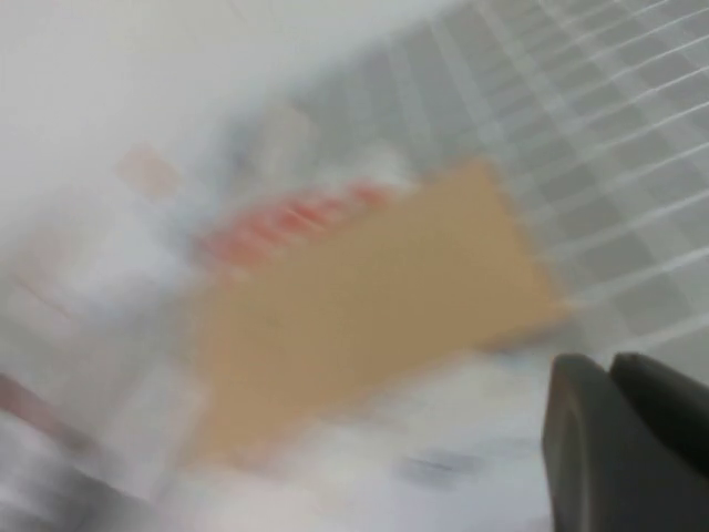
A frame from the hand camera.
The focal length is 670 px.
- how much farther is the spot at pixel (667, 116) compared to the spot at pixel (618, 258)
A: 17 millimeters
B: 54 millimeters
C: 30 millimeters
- B
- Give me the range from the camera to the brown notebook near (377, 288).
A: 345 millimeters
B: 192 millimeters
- A
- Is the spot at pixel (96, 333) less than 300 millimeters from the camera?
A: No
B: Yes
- A
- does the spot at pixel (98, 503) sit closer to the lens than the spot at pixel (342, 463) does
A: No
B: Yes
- A
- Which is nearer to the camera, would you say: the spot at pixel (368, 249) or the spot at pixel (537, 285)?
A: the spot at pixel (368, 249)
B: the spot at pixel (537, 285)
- B
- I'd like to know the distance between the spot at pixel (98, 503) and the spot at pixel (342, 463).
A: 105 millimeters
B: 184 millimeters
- B
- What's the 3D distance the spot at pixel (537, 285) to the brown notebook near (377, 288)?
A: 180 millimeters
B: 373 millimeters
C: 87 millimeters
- C
